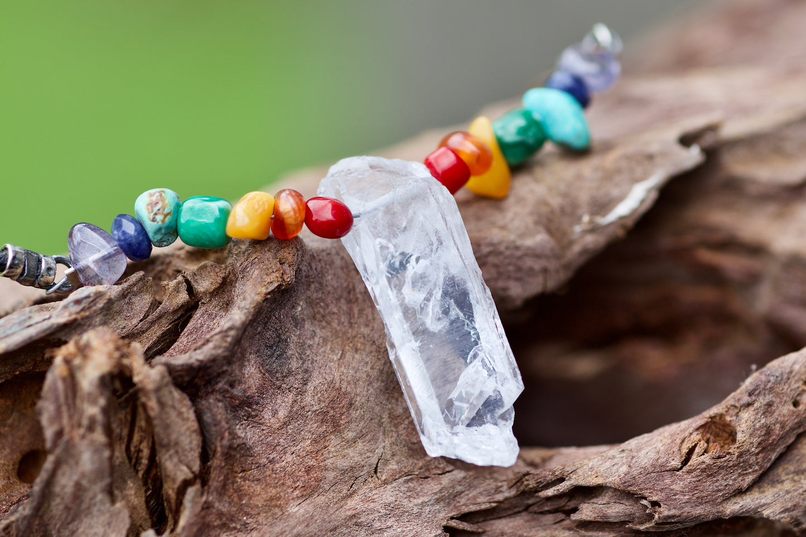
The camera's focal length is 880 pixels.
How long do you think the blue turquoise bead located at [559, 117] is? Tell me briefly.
Roughly 0.010 meters.
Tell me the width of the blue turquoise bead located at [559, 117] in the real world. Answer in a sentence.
I'd put it at 0.005 meters.
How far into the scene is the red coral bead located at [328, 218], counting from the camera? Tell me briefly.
0.087 meters.
